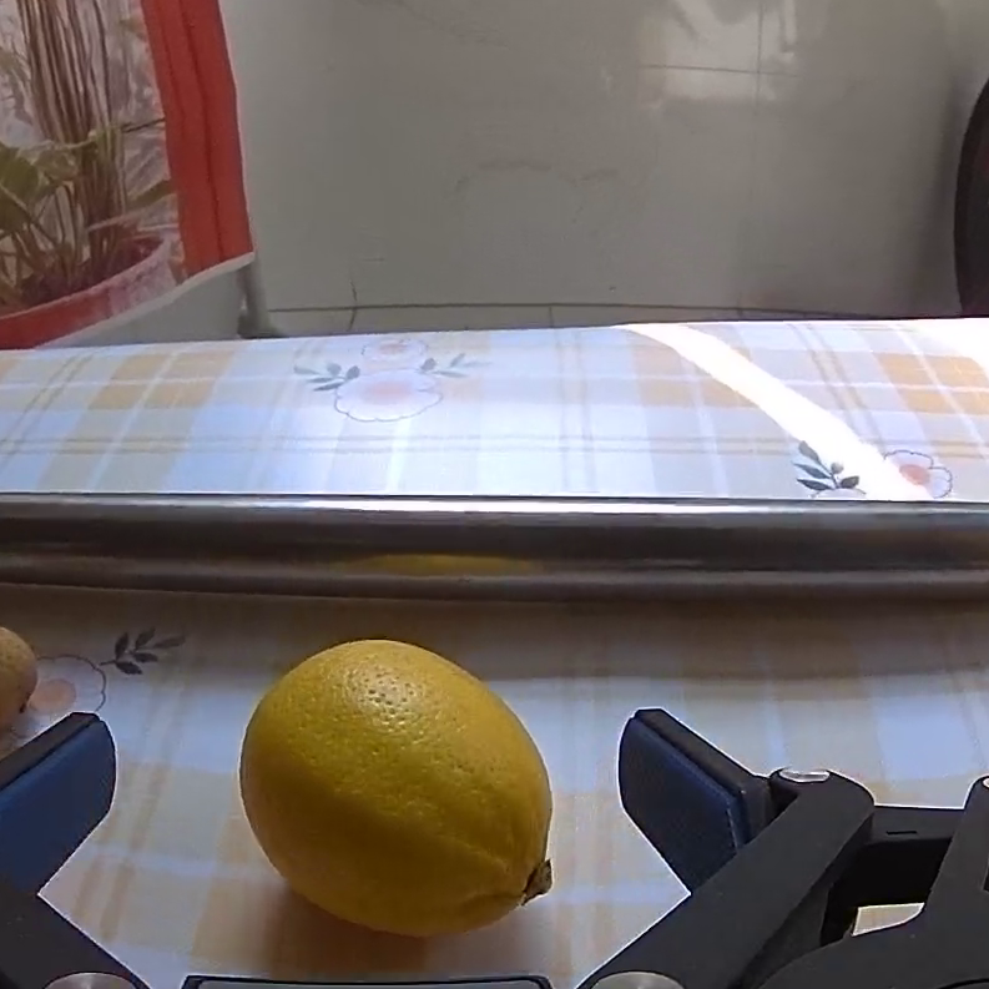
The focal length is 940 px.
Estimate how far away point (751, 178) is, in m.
1.193
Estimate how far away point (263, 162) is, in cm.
124.3
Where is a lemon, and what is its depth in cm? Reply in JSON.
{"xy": [398, 788], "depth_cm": 15.0}
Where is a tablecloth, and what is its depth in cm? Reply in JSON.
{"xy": [657, 408], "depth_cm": 31.7}
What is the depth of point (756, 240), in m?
1.250
